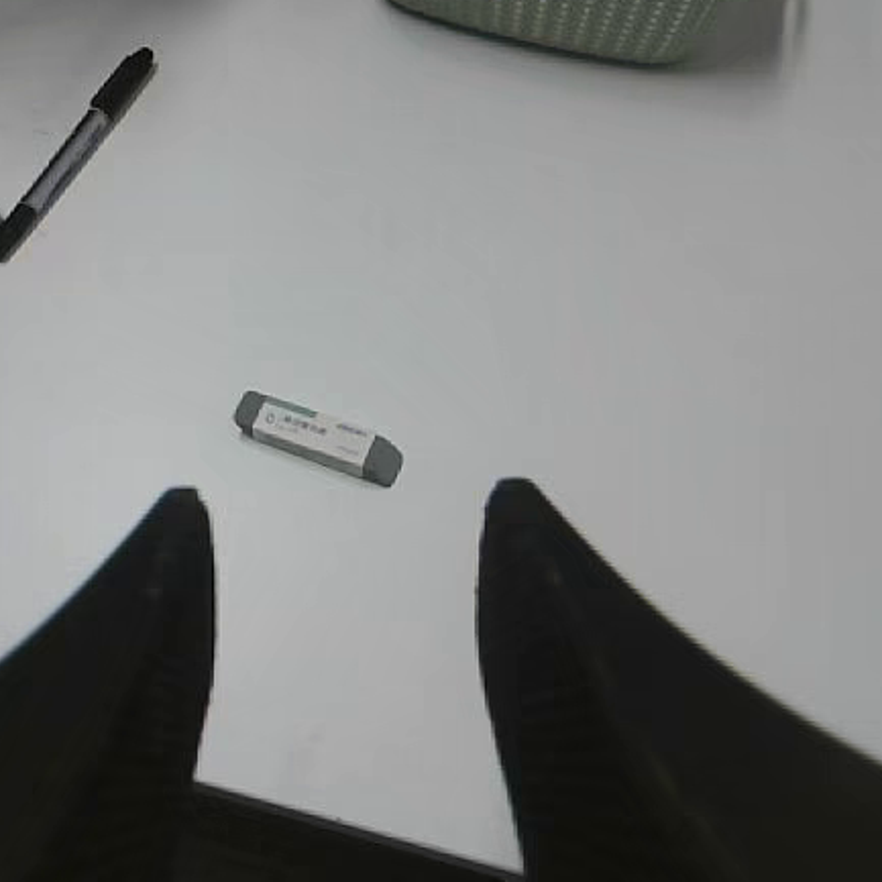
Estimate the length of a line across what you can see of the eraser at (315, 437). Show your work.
True size: about 6.3 cm
Endpoints: (237, 409), (400, 468)
Size in the image = sqrt((400 - 237)^2 + (468 - 409)^2) = 173 px
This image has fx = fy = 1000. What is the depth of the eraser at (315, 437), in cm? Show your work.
Distance from the camera = focal length * true size / size in the image = 1000 * 6.3 / 173 = 36.4 cm
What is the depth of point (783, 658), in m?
0.328
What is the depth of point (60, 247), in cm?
41.1
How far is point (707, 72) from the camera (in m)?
0.487
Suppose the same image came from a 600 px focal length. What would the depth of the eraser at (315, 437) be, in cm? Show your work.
Distance from the camera = focal length * true size / size in the image = 600 * 6.3 / 173 = 21.8 cm
